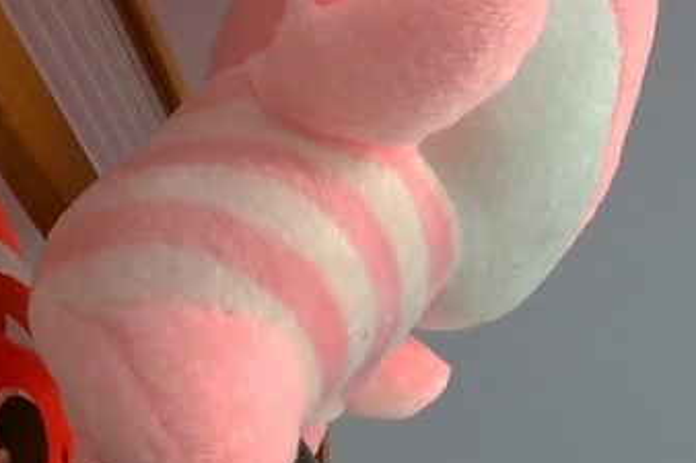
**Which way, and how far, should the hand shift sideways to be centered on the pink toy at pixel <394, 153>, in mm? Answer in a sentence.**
To line the gripper up with the pink toy at pixel <394, 153>, it needs to move 28 millimeters to the right.

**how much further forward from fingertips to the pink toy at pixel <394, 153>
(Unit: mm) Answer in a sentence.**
In the gripper's forward direction, the gap from the tips to the pink toy at pixel <394, 153> measures 20 millimeters.

